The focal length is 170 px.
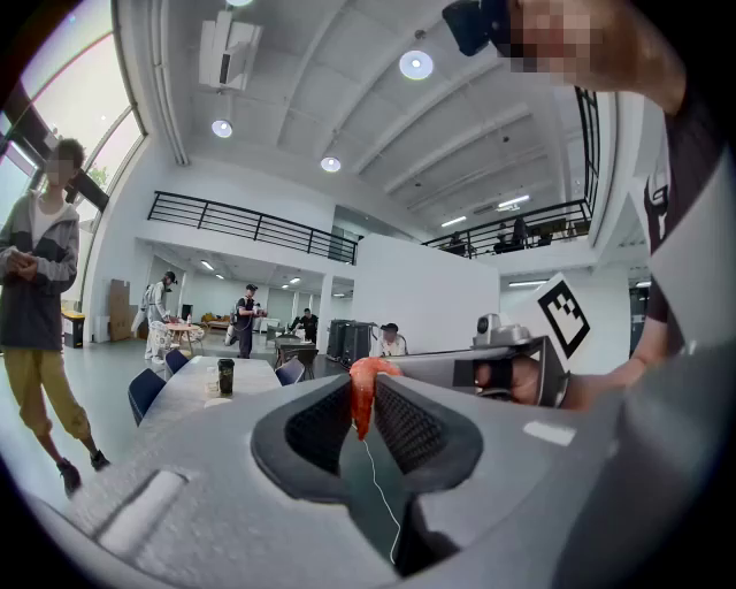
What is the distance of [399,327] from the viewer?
3560mm

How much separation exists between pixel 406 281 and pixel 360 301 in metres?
1.715

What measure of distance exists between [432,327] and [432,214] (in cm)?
649.6

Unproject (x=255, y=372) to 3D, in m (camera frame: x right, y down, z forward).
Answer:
(-0.830, 0.602, 1.110)

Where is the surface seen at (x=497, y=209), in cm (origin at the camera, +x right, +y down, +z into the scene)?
(512.7, -322.7, 551.1)

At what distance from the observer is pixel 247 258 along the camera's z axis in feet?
12.610

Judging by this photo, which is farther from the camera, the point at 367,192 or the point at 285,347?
the point at 367,192

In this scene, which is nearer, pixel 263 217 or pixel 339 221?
pixel 263 217

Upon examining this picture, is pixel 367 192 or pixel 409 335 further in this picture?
pixel 367 192

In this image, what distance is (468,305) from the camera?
8.143 ft

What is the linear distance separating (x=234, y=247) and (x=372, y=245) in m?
3.640

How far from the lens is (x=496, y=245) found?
3.846 m

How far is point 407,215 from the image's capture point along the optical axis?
718.0 centimetres

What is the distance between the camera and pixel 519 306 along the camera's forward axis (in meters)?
3.437

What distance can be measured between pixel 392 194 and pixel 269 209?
4.798 metres

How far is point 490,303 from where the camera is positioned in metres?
2.229

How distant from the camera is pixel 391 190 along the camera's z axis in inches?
242.51

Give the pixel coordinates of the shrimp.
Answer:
[362, 397]
